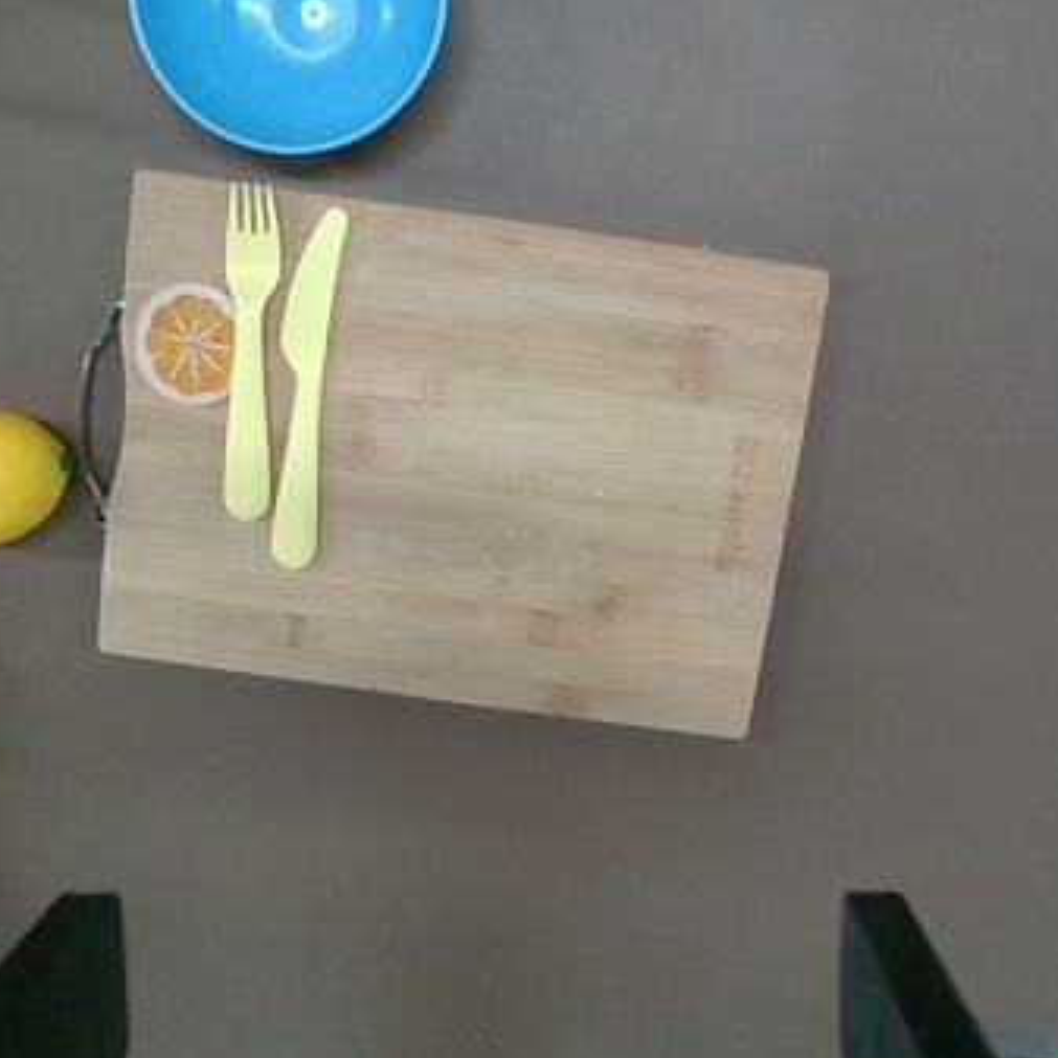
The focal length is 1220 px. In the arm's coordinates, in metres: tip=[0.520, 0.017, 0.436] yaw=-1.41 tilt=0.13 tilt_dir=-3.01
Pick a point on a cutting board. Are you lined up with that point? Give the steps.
Cutting board: at (563, 412)
Where the gripper would land: (543, 397)
Offset right in the picture ≈ 0.009 m
Offset up in the picture ≈ -0.008 m
Picture right, in the arm's axes = (cos(yaw), sin(yaw)) = (cos(-1.41), sin(-1.41)) = (0.160, -0.987)
Picture up, in the arm's axes = (-sin(yaw), cos(yaw)) = (0.987, 0.160)
Move = offset right · picture right + offset up · picture up = 0.009 · (0.160, -0.987) + (-0.008) · (0.987, 0.160) = (-0.006, -0.010) m
Goal = tip + move = (0.520, 0.017) + (-0.006, -0.010) = (0.514, 0.007) m
Distance to move = √((-0.006)² + (-0.010)²) = 0.012 m
Lined up (within 0.02 m)? 0.012 < 0.02, so yes
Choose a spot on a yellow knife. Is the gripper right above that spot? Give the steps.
Yellow knife: at (306, 328)
Where the gripper would land: (543, 397)
Offset right in the picture ≈ -0.111 m
Offset up in the picture ≈ 0.037 m
Picture right, in the arm's axes = (cos(yaw), sin(yaw)) = (cos(-1.41), sin(-1.41)) = (0.160, -0.987)
Picture up, in the arm's axes = (-sin(yaw), cos(yaw)) = (0.987, 0.160)
Move = offset right · picture right + offset up · picture up = -0.111 · (0.160, -0.987) + 0.037 · (0.987, 0.160) = (0.019, 0.115) m
Goal = tip + move = (0.520, 0.017) + (0.019, 0.115) = (0.539, 0.132) m
Distance to move = √(0.019² + 0.115²) = 0.117 m
Lined up (within 0.02 m)? 0.117 ≥ 0.02, so no
